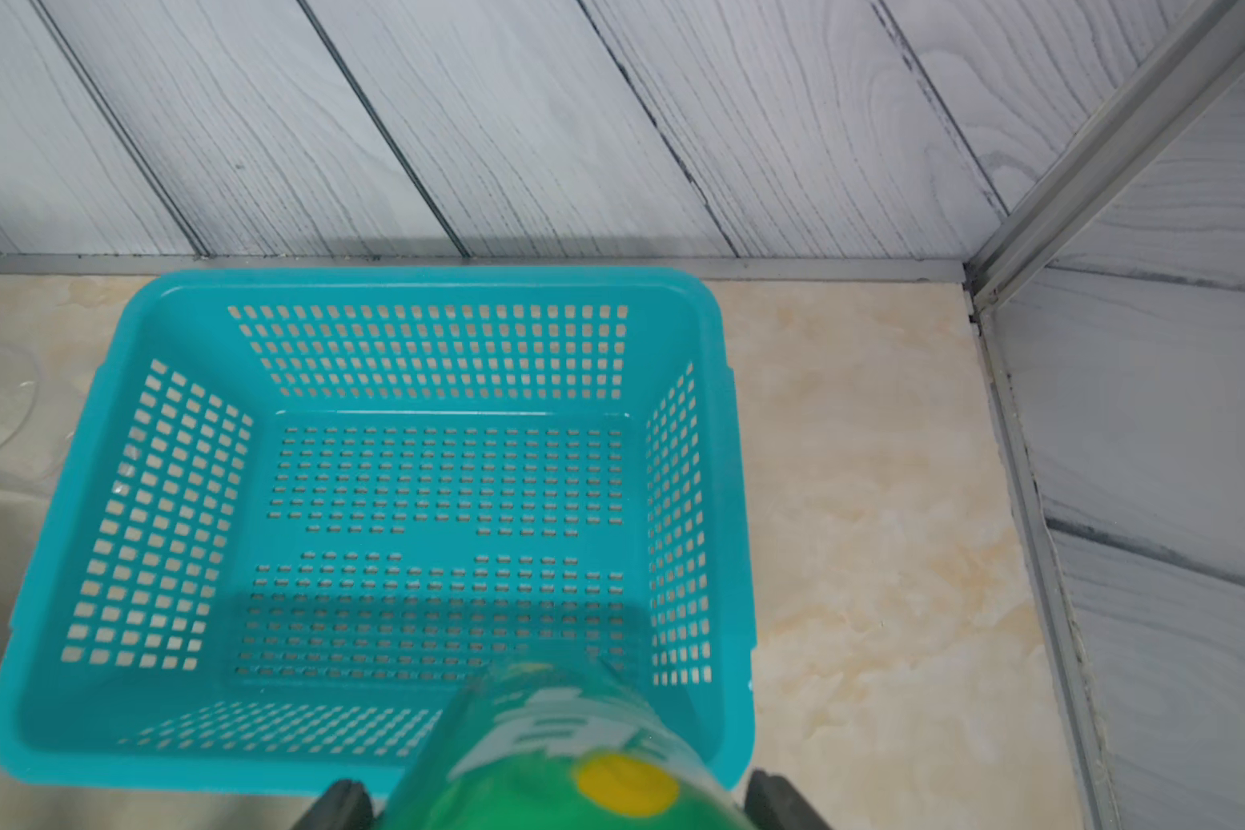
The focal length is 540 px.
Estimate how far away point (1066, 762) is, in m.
0.318
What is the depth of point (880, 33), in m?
0.284
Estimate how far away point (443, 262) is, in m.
0.456
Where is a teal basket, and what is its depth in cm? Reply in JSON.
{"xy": [403, 476], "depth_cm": 38.8}
